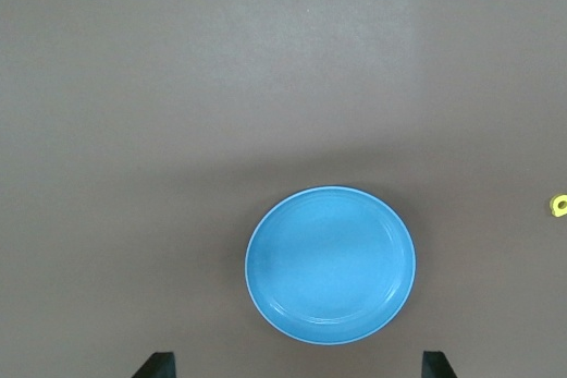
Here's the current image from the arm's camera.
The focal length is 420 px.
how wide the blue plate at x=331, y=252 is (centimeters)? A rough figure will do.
~20 cm.
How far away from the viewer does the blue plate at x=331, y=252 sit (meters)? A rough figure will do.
~0.51 m.
